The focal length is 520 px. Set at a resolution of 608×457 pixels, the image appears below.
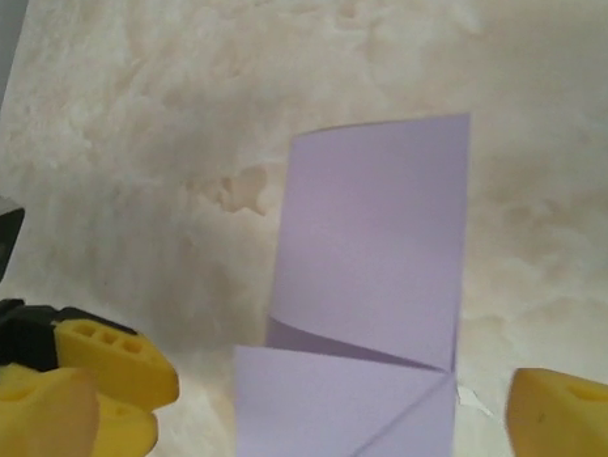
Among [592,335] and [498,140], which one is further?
[498,140]

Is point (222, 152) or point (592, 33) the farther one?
point (222, 152)

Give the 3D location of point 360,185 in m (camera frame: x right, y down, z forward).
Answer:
(0.025, -0.020, 0.234)

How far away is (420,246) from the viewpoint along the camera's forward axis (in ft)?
0.683

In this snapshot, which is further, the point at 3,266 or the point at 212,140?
the point at 212,140

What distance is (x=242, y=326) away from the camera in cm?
27.1

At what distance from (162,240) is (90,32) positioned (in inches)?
10.72

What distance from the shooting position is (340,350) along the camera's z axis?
227mm

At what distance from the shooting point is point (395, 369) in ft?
0.681

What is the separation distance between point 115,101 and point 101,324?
0.230 m

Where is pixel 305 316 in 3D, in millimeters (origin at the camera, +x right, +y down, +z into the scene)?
(1, 41, 244)

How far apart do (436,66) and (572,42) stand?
0.054 meters

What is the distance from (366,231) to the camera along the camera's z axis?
0.227 meters

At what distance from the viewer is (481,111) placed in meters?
0.198

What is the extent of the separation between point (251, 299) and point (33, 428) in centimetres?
19.6

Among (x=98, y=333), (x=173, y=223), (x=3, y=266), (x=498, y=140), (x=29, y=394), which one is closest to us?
(x=29, y=394)

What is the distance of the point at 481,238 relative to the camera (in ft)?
0.628

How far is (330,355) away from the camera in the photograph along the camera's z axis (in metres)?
0.230

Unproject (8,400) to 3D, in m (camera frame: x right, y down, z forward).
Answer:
(-0.045, 0.026, 0.079)

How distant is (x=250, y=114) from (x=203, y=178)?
0.051 meters

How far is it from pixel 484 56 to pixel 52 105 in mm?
462

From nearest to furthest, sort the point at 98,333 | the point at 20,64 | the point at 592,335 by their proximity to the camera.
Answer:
the point at 592,335, the point at 98,333, the point at 20,64

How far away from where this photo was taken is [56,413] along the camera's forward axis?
0.268 ft
